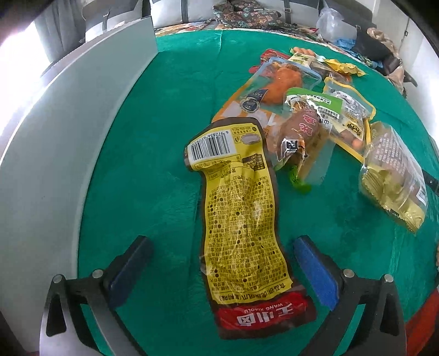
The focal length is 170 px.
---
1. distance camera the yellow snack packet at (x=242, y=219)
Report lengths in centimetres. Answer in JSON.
{"value_cm": 9.6}
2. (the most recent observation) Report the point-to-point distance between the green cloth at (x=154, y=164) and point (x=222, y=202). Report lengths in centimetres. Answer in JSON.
{"value_cm": 7.3}
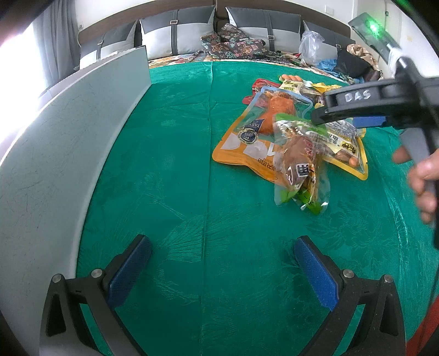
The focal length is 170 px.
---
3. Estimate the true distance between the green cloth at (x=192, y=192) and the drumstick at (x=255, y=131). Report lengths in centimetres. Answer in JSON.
{"value_cm": 9.5}
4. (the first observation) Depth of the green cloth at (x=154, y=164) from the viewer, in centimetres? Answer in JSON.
{"value_cm": 13.6}
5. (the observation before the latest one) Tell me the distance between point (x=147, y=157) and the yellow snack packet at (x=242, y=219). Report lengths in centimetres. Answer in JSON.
{"value_cm": 10.1}
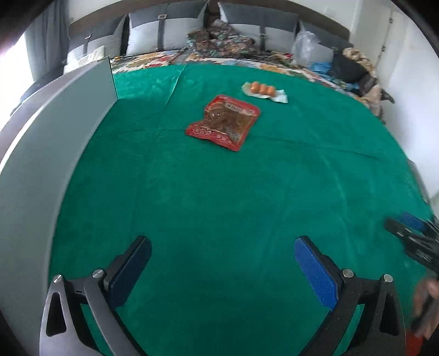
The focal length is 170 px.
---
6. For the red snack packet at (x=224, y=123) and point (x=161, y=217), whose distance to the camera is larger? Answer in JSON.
{"value": "red snack packet at (x=224, y=123)"}
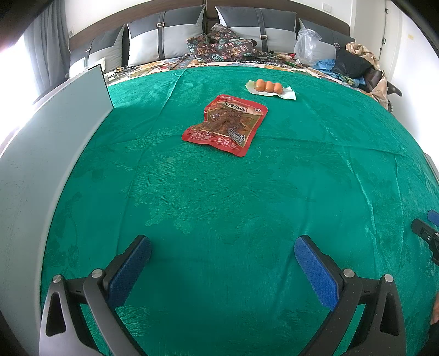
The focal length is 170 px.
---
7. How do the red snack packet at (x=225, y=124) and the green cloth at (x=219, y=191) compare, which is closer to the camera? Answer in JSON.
{"value": "green cloth"}
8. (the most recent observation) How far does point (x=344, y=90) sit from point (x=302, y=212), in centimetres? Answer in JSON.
{"value_cm": 49.9}
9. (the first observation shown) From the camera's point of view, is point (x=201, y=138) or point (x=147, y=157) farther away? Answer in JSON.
{"value": "point (x=147, y=157)"}
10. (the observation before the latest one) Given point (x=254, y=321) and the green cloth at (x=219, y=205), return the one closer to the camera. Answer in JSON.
{"value": "point (x=254, y=321)"}
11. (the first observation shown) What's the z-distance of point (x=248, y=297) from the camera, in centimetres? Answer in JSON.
{"value_cm": 8.0}
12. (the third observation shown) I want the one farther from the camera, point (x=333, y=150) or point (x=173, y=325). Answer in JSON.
{"value": "point (x=333, y=150)"}
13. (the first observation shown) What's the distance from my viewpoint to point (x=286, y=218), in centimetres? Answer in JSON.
{"value_cm": 11.4}
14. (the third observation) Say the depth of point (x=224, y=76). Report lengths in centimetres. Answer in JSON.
{"value_cm": 33.5}
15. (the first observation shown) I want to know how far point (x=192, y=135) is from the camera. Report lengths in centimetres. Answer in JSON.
{"value_cm": 14.7}
